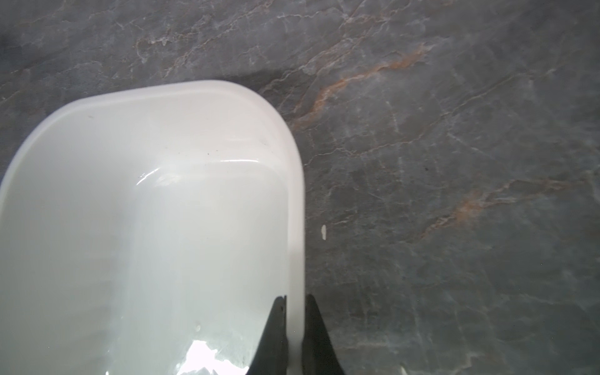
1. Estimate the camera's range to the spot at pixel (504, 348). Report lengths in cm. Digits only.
11
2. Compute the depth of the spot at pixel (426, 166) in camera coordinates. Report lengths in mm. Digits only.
132
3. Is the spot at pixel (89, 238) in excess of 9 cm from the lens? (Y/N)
Y.
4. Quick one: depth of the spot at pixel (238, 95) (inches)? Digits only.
4
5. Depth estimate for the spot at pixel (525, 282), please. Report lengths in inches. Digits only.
4
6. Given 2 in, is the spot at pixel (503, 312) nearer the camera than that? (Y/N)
N.
